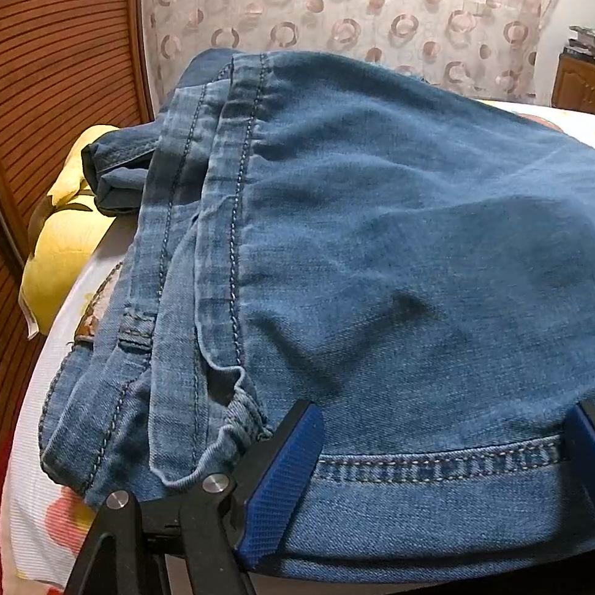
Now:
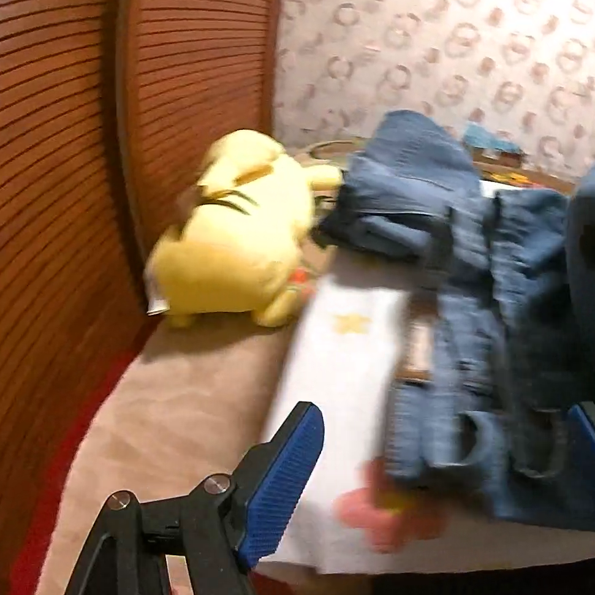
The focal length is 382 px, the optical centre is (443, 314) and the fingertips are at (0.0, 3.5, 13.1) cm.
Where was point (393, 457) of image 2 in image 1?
[42, 445]
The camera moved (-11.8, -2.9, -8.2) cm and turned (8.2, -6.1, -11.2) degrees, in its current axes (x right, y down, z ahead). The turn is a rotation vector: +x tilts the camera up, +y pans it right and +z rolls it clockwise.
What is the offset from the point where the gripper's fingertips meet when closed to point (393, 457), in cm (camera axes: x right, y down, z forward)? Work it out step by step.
Match in image 1: (42, 445)
Lens distortion: too large to triangulate
Depth by eye ≈ 15.5 cm
Right of the camera ≈ -2.1 cm
Down from the camera ≈ 6.1 cm
Offset = (right, down, depth) - fingertips = (-2.1, 6.1, 15.5) - (0.0, 3.5, 13.1) = (-2.1, 2.6, 2.4) cm
Between the fingers? no
